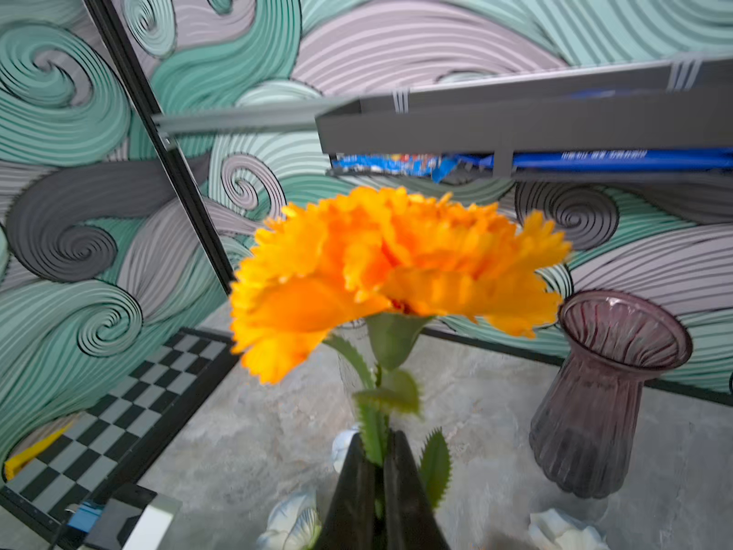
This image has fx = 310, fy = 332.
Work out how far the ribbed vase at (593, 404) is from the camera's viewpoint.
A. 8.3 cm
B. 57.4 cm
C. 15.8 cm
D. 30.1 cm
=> D
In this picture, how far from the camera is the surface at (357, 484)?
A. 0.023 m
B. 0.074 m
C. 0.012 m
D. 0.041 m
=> B
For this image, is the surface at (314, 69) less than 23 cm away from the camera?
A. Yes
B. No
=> B
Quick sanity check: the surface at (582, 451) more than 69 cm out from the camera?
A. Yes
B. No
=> B
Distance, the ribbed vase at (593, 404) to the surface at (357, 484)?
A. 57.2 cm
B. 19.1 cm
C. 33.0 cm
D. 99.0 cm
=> C
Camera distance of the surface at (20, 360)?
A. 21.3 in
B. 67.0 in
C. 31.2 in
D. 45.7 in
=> A
